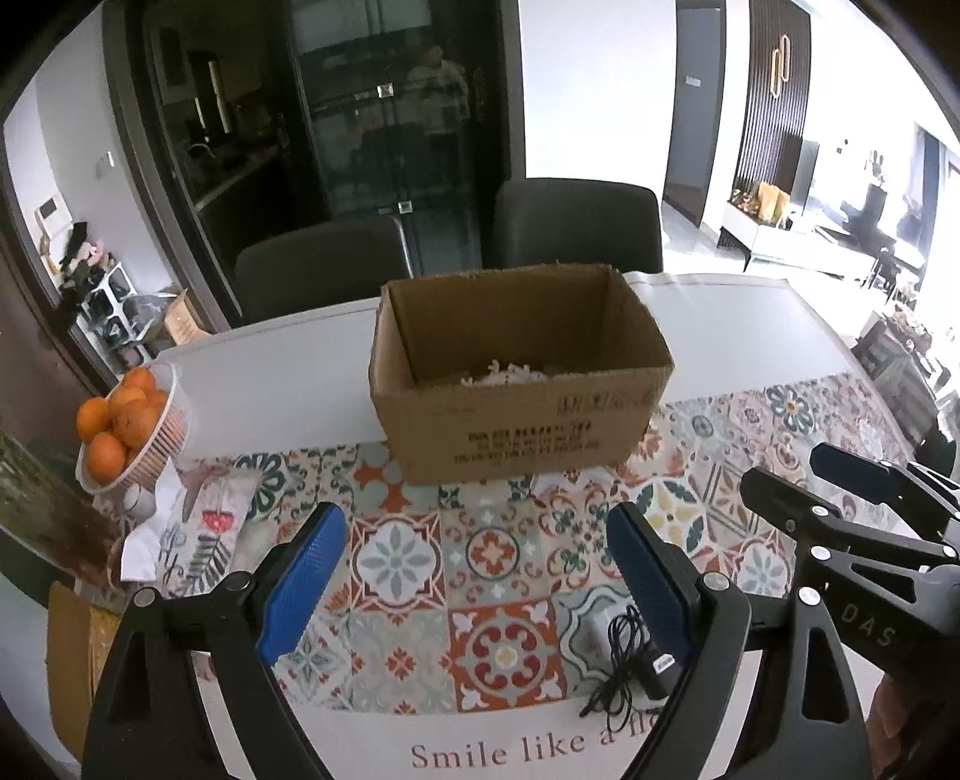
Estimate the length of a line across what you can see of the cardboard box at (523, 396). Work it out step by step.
Physical span ≈ 20.1 cm
Edge pixels: (509, 270), (532, 473)
Span in the image = √((532 - 509)² + (473 - 270)²) = 204 px
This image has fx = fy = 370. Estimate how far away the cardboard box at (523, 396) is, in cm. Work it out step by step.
Depth = focal length × physical span / span in the image = 370 × 20.1 / 204 = 36.5 cm
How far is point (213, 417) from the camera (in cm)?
45.9
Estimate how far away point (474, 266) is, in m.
1.584
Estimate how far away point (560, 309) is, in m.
0.380
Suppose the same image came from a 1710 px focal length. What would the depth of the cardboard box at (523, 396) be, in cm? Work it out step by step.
Depth = focal length × physical span / span in the image = 1710 × 20.1 / 204 = 168.5 cm
